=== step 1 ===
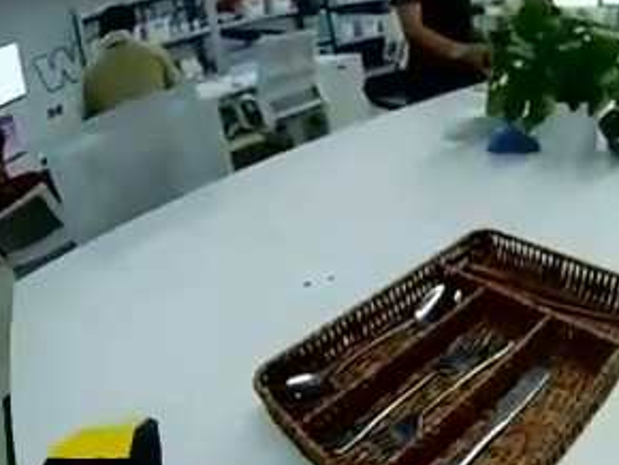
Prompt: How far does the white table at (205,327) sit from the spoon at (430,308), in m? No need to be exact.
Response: 0.30 m

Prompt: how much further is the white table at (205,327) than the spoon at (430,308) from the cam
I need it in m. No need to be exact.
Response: 0.10 m

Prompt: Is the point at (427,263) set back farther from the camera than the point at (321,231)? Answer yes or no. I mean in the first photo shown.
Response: no

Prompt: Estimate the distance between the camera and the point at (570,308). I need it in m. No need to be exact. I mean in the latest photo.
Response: 0.44 m

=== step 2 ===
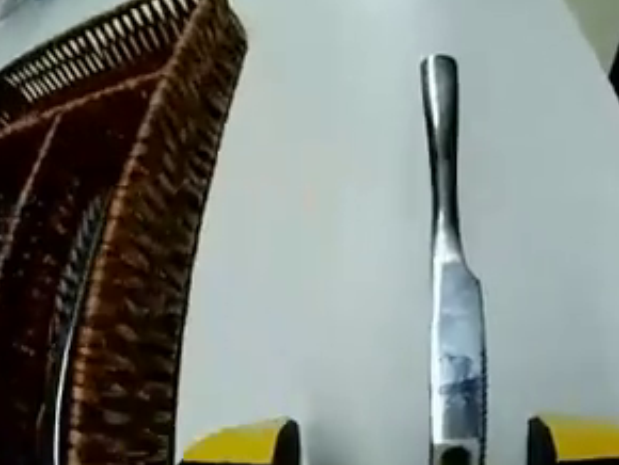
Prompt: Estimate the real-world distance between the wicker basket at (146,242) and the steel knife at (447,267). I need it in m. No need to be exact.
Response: 0.12 m

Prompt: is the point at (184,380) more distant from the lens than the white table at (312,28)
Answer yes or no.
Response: no

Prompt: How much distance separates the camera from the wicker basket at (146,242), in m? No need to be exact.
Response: 0.17 m

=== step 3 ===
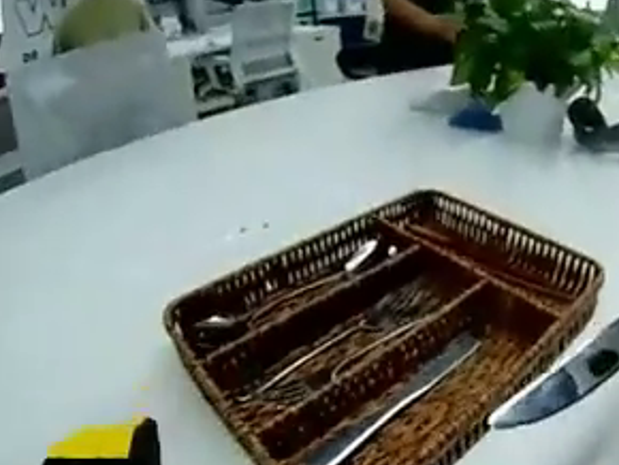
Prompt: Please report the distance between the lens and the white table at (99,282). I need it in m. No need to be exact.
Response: 0.53 m

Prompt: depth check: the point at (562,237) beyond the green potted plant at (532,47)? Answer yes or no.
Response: no

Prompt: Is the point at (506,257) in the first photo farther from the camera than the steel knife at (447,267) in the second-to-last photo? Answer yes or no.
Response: yes

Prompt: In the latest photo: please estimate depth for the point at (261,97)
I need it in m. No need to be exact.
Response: 2.98 m

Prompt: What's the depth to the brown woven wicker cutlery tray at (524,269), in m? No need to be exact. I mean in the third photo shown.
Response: 0.45 m

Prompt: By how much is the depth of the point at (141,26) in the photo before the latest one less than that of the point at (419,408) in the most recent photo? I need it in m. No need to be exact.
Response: 0.05 m

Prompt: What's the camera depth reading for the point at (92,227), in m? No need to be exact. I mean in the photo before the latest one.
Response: 0.23 m

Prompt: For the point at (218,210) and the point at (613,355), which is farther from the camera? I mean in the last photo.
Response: the point at (218,210)

